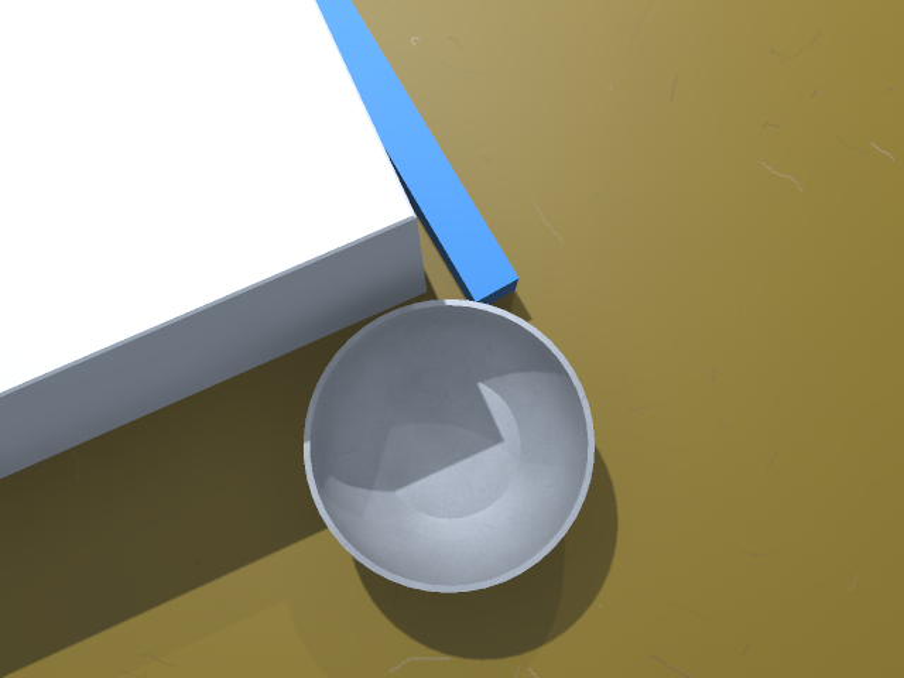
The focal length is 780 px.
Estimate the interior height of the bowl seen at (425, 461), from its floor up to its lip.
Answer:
30 mm
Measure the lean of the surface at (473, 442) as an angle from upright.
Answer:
90 degrees
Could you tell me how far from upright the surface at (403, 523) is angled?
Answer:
49 degrees
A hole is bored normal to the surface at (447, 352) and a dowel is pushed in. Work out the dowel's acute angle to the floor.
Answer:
46 degrees
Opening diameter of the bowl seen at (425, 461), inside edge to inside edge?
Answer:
85 mm
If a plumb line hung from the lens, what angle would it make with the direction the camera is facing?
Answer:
11 degrees
